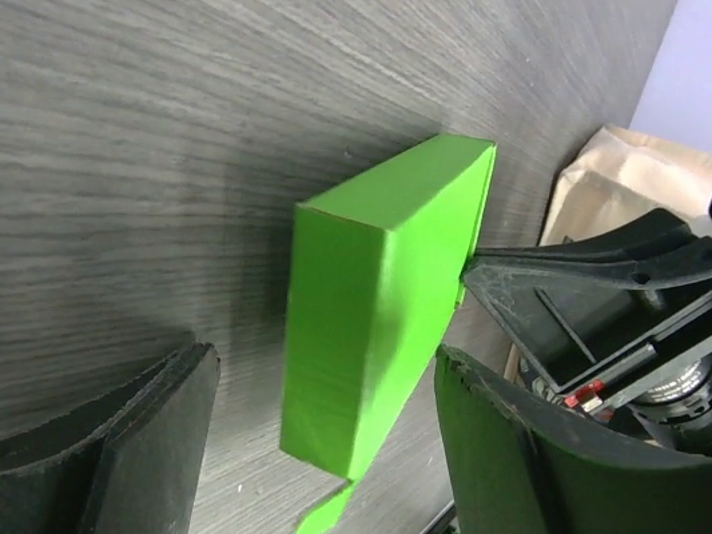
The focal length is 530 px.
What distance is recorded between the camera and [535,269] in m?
0.245

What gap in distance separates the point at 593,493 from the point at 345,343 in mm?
85

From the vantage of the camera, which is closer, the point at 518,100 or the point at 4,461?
the point at 4,461

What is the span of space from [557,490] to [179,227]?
101 millimetres

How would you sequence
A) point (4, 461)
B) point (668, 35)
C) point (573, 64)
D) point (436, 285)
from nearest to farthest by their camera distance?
point (4, 461)
point (436, 285)
point (573, 64)
point (668, 35)

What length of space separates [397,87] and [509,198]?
0.178m

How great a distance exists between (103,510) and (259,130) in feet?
0.330

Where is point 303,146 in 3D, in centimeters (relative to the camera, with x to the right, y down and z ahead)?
(-1.6, -3.6, 16.0)

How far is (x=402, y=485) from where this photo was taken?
0.369m

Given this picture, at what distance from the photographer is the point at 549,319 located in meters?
0.260

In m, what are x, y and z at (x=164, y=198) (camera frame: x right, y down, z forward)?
(-0.045, -0.016, 0.123)

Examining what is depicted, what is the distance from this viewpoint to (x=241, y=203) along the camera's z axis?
145 mm

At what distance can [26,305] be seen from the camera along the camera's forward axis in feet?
0.336

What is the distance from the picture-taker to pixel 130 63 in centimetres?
10.6

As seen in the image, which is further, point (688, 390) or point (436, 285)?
point (688, 390)

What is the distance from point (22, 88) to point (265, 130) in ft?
0.208

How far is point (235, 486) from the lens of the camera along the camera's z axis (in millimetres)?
189

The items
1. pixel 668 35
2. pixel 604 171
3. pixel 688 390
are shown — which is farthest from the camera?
pixel 668 35

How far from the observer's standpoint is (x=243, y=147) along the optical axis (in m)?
0.139

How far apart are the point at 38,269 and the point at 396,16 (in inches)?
5.37

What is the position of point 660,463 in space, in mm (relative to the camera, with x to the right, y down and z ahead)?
(36, 23, 62)

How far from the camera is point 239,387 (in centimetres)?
17.2

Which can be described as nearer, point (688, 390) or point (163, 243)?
point (163, 243)
